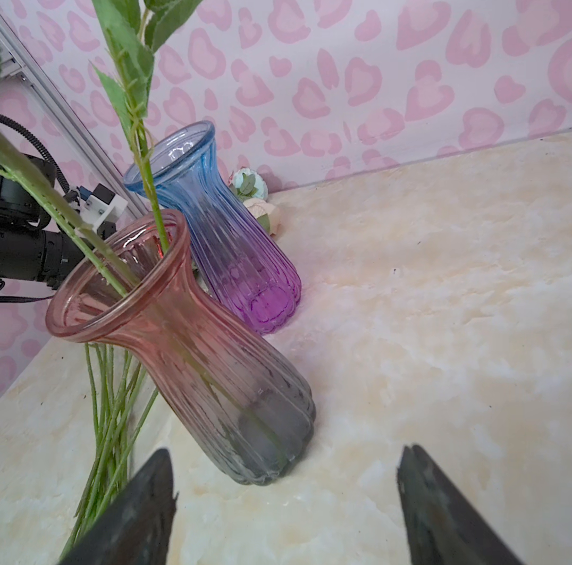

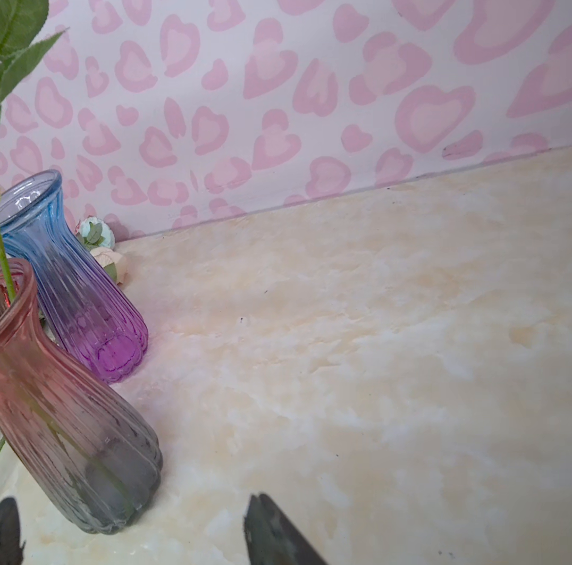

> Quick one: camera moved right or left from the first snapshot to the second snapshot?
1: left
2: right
2
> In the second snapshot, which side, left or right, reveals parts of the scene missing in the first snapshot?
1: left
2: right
2
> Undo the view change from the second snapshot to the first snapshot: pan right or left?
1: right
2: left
1
